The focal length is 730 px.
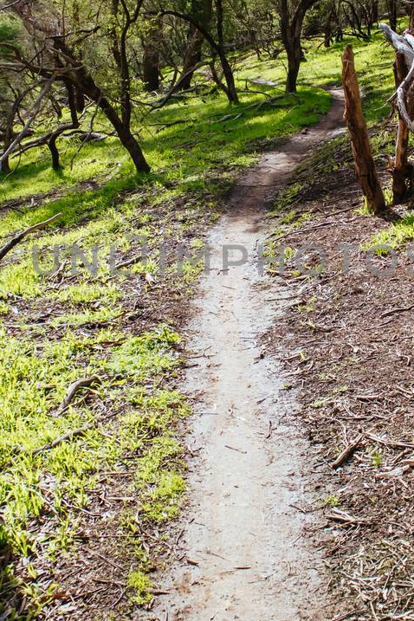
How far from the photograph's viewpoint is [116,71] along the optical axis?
50.4 ft

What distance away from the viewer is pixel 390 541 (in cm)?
399

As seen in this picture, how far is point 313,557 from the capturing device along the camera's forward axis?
13.3ft

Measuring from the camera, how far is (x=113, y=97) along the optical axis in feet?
50.4

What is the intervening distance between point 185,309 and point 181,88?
21591 mm

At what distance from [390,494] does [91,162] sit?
16119mm

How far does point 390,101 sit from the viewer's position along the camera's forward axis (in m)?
9.11

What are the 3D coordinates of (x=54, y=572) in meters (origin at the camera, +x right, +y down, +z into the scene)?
(-0.85, 1.46, 4.25)

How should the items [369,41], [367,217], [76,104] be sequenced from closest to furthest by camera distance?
[367,217], [76,104], [369,41]

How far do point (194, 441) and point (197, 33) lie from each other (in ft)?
77.6

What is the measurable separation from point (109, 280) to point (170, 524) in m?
4.77

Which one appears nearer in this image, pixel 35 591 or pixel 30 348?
pixel 35 591

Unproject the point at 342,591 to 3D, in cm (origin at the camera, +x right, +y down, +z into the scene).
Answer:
(69, 140, 378)

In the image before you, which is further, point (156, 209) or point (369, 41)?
point (369, 41)

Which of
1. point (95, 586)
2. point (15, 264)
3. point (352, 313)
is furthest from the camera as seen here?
point (15, 264)

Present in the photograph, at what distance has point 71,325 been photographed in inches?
300

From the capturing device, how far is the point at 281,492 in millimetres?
4668

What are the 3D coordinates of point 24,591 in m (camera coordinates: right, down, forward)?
(-0.99, 1.52, 4.13)

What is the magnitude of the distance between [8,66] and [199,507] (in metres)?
9.54

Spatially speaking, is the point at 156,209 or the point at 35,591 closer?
the point at 35,591

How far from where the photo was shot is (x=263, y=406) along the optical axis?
5.67m

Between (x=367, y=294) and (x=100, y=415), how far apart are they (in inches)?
111

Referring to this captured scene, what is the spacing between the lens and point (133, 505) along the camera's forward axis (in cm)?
472
